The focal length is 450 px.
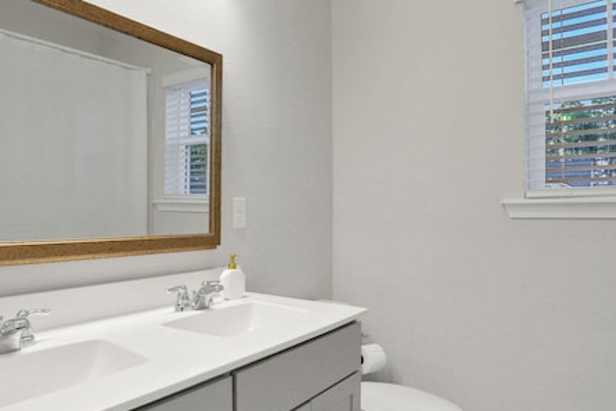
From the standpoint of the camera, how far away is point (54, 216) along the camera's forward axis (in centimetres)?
117

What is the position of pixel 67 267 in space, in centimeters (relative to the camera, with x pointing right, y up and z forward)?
(-67, -17, 119)

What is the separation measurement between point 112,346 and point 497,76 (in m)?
1.83

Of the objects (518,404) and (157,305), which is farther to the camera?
(518,404)

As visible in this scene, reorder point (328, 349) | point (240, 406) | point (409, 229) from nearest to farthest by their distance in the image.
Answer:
point (240, 406) < point (328, 349) < point (409, 229)

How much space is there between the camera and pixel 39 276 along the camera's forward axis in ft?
3.68

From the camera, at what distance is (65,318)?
3.76 feet

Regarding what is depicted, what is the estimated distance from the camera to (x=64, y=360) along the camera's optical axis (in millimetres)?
977

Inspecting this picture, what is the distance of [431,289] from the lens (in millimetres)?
2164

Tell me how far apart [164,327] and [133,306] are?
0.21m

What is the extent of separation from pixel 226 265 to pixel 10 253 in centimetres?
82

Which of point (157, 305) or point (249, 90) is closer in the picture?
point (157, 305)

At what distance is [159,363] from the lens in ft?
2.89

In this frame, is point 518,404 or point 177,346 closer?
point 177,346

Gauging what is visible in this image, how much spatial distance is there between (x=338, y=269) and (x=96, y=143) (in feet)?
4.82

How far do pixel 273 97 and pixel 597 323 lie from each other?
156cm

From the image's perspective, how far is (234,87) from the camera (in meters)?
1.80

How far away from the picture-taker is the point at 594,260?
1.86 meters

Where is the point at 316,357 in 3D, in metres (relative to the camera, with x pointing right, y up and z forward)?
(0.02, -0.41, 1.22)

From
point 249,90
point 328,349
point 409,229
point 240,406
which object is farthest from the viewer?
point 409,229

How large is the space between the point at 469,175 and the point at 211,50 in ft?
4.01

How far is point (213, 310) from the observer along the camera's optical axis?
4.63 feet

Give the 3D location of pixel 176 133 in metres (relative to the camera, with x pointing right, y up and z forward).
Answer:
(-0.46, 0.25, 1.55)
